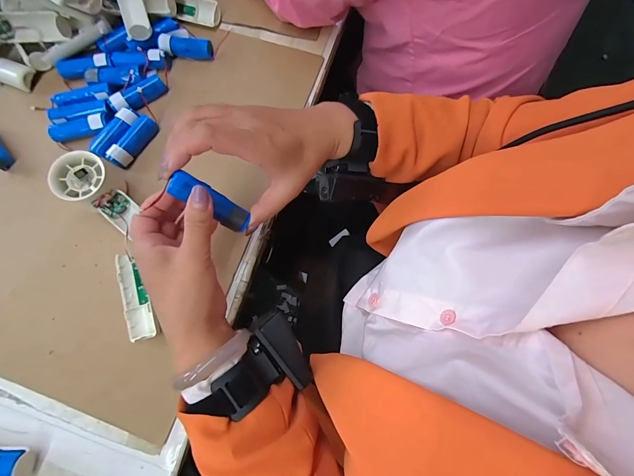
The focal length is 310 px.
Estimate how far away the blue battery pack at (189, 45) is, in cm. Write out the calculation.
Opposite edges: (157, 44), (213, 51)
Physical span ≈ 7.9 cm
Apparent span = √((213 − 157)² + (51 − 44)²) = 56 px
Distance from the camera = focal length × physical span / apparent span = 310 × 7.9 / 56 = 43.7 cm
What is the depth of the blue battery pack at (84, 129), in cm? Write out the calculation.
Opposite edges: (47, 133), (113, 116)
Physical span ≈ 8.8 cm
Apparent span = √((113 − 47)² + (133 − 116)²) = 68 px
Distance from the camera = focal length × physical span / apparent span = 310 × 8.8 / 68 = 40.1 cm
